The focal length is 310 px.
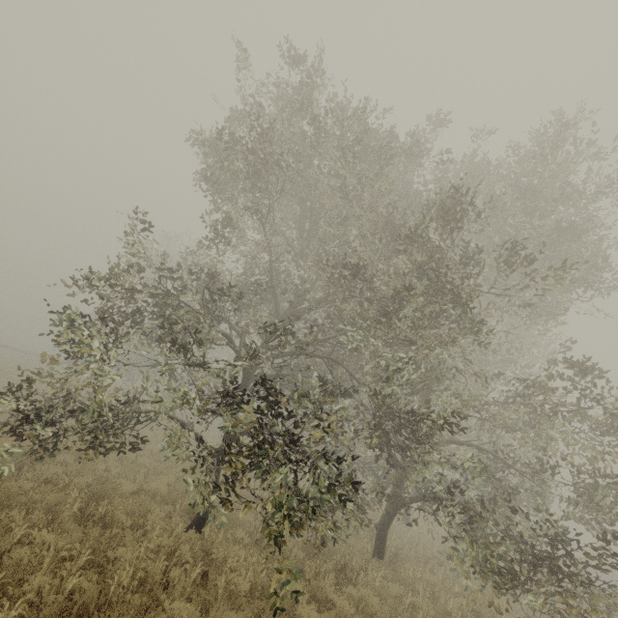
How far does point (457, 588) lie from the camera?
10.4 m

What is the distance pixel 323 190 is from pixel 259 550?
10.3 meters

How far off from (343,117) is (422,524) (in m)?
21.6

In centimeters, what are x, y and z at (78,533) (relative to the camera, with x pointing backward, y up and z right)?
(-575, -418, -429)

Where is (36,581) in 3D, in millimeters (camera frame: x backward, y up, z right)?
(-4488, -3962, -3962)

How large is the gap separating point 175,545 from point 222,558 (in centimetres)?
122

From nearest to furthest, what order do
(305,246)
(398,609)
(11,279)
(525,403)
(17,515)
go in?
(17,515) → (398,609) → (525,403) → (305,246) → (11,279)

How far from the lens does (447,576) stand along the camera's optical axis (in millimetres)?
12492

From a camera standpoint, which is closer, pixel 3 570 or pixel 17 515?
pixel 3 570

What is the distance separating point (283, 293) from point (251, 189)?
123 inches

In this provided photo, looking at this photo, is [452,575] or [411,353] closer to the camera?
[411,353]

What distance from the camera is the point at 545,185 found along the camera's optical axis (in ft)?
36.1

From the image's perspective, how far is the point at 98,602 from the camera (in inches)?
187

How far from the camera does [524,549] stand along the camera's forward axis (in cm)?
712

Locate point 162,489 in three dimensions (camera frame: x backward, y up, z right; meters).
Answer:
(-9.62, -5.61, -4.56)

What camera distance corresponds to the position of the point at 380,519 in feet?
34.7

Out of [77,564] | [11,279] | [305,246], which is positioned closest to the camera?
[77,564]

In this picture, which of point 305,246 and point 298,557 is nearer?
point 298,557

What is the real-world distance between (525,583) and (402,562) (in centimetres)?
707

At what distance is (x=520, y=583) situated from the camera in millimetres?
6637

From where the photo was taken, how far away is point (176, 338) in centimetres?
687

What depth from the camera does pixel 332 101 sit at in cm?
769
